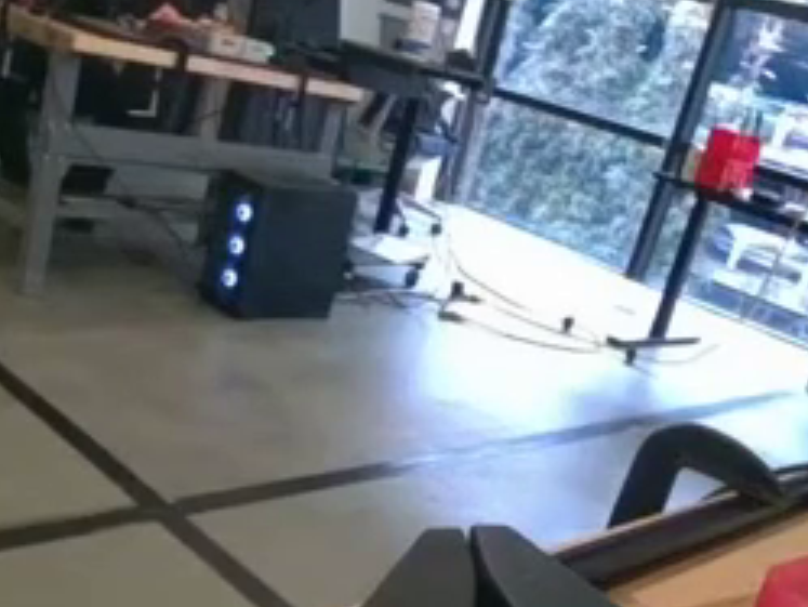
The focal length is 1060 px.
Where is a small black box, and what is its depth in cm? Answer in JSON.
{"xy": [280, 219], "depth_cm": 372.7}
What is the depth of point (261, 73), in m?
3.591
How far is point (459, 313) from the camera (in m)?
4.563
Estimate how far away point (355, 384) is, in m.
3.413
